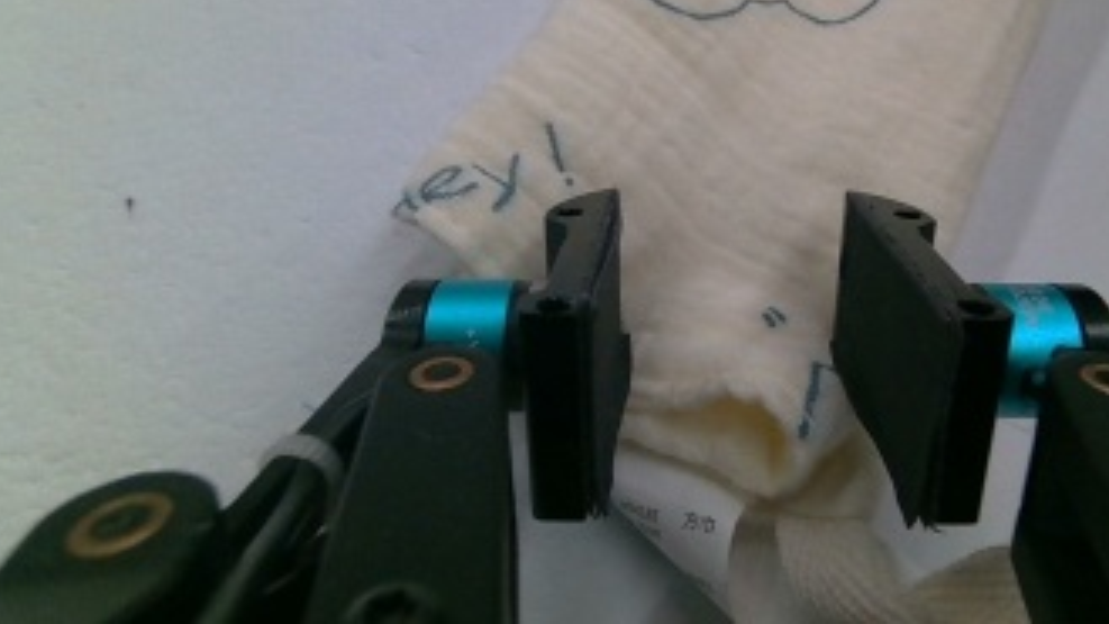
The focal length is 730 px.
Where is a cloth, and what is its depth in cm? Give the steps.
Location: (773, 65)
Endpoints: (495, 87), (961, 213)
Size in the image = sqrt((961 - 495)^2 + (213 - 87)^2) = 483 px
Physical size ≈ 7.4 cm
Distance from the camera = focal length * physical size / size in the image = 730 * 7.4 / 483 = 11.2 cm
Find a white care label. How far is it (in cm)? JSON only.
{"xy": [682, 511], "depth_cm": 8.6}
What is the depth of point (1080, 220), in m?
0.138
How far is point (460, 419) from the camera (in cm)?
6.1
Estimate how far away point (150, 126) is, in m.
0.125
